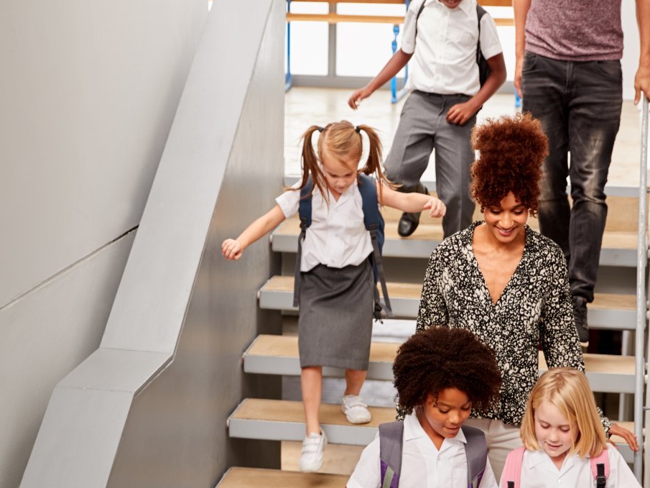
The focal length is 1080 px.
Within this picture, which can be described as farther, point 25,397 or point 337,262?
point 337,262

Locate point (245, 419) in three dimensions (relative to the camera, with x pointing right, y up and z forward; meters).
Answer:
(-0.33, -0.73, 4.50)

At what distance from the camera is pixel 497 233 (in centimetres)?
336

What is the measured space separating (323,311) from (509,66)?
1016cm

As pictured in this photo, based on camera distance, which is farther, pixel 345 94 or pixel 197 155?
pixel 345 94

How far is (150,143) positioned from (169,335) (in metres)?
1.05

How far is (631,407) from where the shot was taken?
7491mm

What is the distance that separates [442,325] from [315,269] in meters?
0.89

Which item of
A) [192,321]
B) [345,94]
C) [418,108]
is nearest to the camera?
[192,321]

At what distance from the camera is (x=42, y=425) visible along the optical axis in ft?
10.9

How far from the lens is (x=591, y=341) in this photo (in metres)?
6.03

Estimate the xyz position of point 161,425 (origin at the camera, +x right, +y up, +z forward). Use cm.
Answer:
(-55, -62, 368)

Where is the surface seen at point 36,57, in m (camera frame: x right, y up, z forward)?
(-0.89, 0.58, 3.38)

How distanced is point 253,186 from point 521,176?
1.74 meters

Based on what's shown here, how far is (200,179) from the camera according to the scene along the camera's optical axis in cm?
411

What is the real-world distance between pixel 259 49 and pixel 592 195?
151cm

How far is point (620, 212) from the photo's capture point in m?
5.30

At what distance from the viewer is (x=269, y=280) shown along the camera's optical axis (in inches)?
203

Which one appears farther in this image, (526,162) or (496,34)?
(496,34)

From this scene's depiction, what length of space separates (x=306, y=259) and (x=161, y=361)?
825mm

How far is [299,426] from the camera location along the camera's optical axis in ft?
14.2

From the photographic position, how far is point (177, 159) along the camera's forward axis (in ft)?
13.7

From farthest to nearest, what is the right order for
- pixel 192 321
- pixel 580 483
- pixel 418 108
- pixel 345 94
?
pixel 345 94, pixel 418 108, pixel 192 321, pixel 580 483
